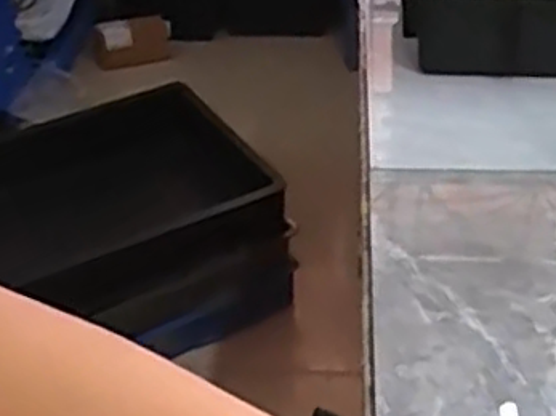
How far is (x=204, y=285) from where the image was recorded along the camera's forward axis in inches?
67.32

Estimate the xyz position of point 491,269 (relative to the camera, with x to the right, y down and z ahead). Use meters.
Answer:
(0.146, 0.042, 0.625)

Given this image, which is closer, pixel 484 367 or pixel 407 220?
pixel 484 367

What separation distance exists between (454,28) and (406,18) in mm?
53

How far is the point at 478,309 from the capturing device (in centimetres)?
59.1

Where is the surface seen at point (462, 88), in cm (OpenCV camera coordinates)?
(17.2, -11.1, 84.1)

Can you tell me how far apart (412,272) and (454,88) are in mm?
276

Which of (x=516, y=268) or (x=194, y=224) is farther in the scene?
(x=194, y=224)

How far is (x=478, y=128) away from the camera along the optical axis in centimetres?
77.9

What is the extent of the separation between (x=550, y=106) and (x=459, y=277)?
0.26 m

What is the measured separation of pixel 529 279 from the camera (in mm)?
611

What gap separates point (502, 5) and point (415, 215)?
242 mm

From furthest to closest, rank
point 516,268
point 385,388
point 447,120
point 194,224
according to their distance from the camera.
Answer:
point 194,224
point 447,120
point 516,268
point 385,388

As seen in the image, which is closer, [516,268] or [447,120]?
[516,268]

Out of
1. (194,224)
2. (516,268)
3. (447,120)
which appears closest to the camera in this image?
(516,268)

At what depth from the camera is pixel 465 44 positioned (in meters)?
0.84

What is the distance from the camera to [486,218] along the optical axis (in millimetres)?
680

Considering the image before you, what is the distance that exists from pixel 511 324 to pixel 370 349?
9.1cm

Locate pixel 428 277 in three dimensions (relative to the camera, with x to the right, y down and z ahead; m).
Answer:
(0.102, 0.047, 0.621)

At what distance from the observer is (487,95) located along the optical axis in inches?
32.53

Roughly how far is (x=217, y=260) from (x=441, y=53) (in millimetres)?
927

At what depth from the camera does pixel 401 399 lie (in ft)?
1.75

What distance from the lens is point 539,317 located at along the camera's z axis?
0.58 m
